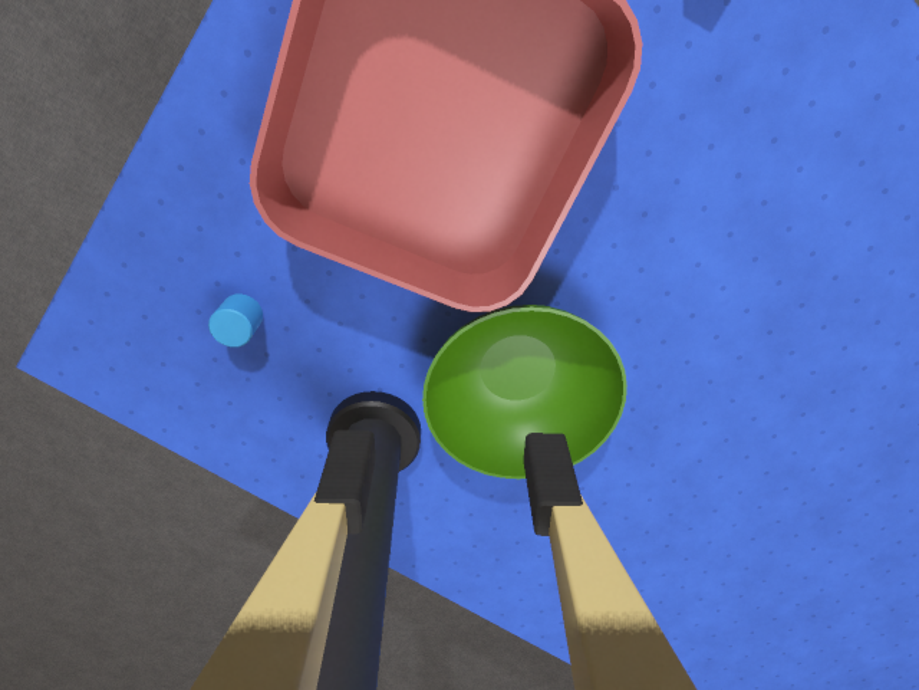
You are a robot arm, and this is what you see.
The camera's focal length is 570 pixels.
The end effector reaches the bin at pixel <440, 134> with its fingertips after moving 0.011 m left, 0.001 m up and 0.359 m forward.
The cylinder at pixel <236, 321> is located 0.394 m from the end effector's fingertips.
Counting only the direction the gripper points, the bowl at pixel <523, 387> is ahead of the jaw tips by 0.353 m.
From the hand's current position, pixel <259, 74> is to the left.
